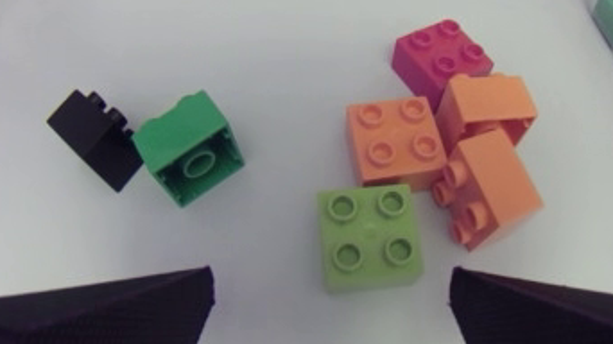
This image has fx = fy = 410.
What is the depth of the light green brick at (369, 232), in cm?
13.3
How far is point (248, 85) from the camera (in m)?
0.179
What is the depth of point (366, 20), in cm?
19.8
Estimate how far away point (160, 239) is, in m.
0.147
